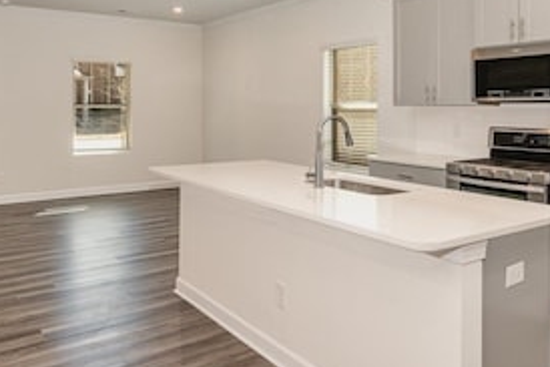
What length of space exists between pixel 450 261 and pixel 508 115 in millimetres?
2813

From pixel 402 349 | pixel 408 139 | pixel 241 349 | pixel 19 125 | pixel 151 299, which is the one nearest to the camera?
pixel 402 349

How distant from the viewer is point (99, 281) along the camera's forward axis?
4165 mm

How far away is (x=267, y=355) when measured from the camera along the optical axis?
2.99 metres

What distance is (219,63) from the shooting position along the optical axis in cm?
807

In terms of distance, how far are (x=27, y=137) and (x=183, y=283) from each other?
4.60 meters

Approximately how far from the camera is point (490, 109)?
4.43 m

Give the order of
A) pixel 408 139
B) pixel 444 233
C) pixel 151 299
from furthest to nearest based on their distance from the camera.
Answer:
pixel 408 139, pixel 151 299, pixel 444 233

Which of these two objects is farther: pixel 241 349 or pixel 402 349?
pixel 241 349

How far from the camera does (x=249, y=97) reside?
742 cm

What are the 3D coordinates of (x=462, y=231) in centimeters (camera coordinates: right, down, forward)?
(64, 15, 186)

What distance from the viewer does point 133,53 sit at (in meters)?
7.91

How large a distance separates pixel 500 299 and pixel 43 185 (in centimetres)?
675

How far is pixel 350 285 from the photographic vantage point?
243 cm

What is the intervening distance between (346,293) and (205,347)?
1.03 metres

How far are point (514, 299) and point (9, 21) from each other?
23.0ft

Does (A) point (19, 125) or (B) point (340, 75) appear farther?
(A) point (19, 125)

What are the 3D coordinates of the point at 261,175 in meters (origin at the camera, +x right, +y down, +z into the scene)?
(-0.08, -0.07, 3.30)

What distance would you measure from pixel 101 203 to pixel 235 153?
197 centimetres

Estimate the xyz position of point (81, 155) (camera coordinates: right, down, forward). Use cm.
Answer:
(-280, -45, 774)

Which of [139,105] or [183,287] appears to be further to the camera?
[139,105]

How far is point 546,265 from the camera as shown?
2335 millimetres

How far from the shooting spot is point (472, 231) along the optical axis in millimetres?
1854
